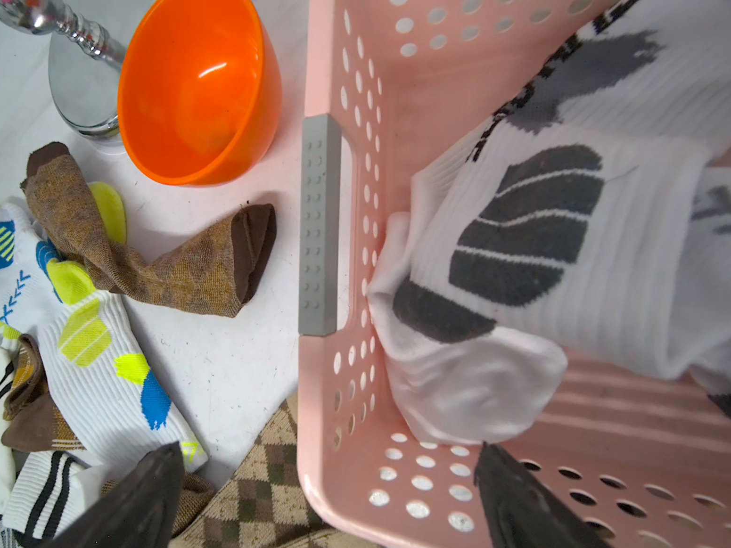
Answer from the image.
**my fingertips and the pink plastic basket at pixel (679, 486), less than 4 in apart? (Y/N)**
N

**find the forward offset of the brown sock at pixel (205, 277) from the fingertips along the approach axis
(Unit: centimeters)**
Measured along the approach axis, the fingertips are short of the brown sock at pixel (205, 277) by 12.9 cm.

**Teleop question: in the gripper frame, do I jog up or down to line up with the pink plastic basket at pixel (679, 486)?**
To aim directly at the pink plastic basket at pixel (679, 486), the end effector must shift, in its own frame, down.

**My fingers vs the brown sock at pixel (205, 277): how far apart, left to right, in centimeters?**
Compared with the fingertips, the brown sock at pixel (205, 277) sits off to the side by 8.5 cm to the left.

